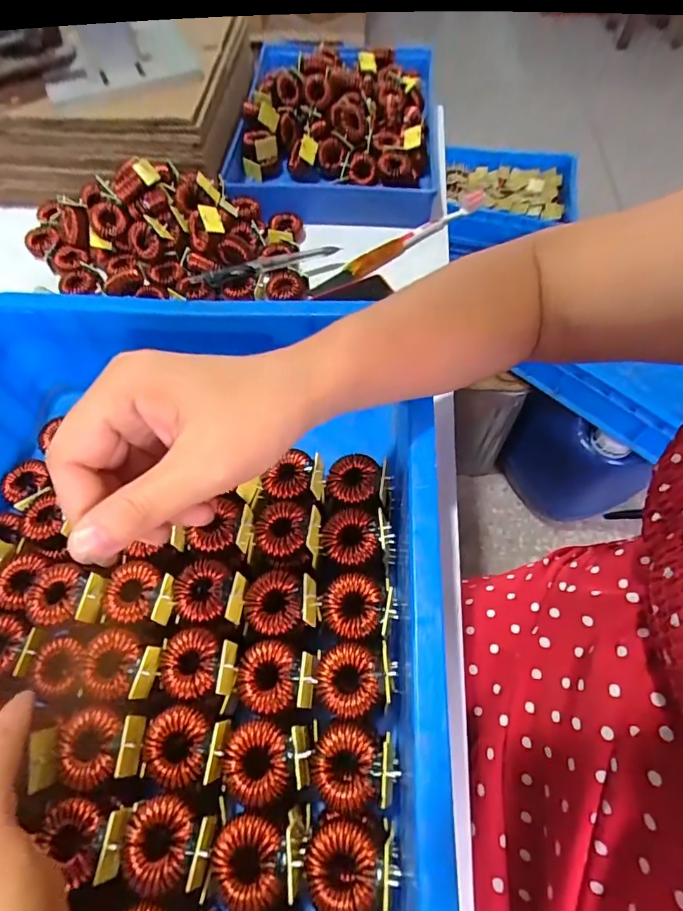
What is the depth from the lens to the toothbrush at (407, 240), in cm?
50.0
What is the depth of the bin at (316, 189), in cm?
55.7
